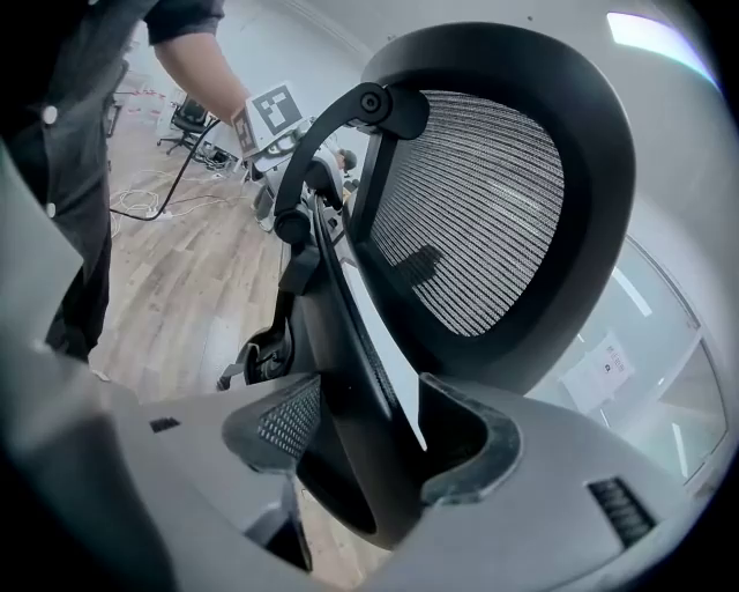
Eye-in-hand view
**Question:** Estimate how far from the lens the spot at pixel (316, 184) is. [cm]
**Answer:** 24.8 centimeters

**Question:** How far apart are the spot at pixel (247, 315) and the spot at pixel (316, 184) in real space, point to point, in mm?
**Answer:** 1021 millimeters

